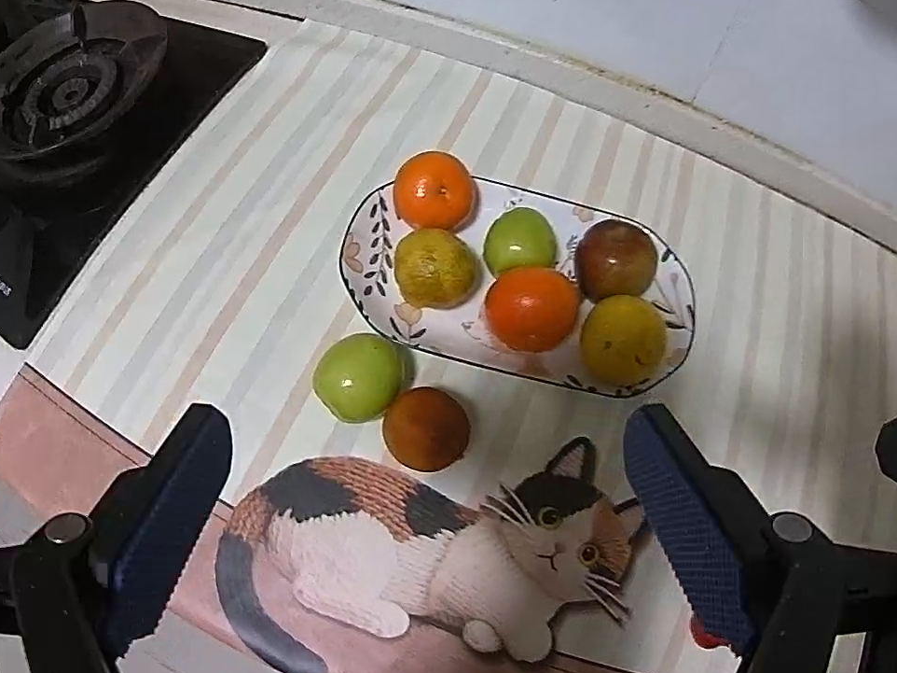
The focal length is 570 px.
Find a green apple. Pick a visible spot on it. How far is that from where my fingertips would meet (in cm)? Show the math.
Where the fingertips would meet: pixel (424, 401), depth ≈ 13.1 cm
Green apple: pixel (361, 373), depth ≈ 35.1 cm
Ahead = object depth - fingertip depth = 35.1 - 13.1 = 22.0 cm
Right of the fingertips ≈ -4.0 cm
Down from the fingertips ≈ 4.1 cm
Total distance = √(ahead² + right² + down²) = √(22.0² + (-4.0)² + 4.1²) = 22.7 cm
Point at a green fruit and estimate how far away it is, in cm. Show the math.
Pixel: (521, 238)
Edges: (484, 244), (553, 233)
Span in the image = √((553 - 484)² + (244 - 233)²) = 70 px
Physical span ≈ 5.1 cm
Depth = focal length · physical span / span in the image = 570 · 5.1 / 70 = 41.5 cm
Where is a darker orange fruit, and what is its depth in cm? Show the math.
Pixel: (531, 306)
Edges: (484, 303), (576, 314)
Span in the image = √((576 - 484)² + (314 - 303)²) = 93 px
Physical span ≈ 6.2 cm
Depth = focal length · physical span / span in the image = 570 · 6.2 / 93 = 38.0 cm
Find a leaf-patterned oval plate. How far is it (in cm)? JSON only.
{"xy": [459, 335], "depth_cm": 41.0}
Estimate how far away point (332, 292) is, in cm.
43.4
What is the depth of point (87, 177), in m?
0.472
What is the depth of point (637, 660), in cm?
29.7
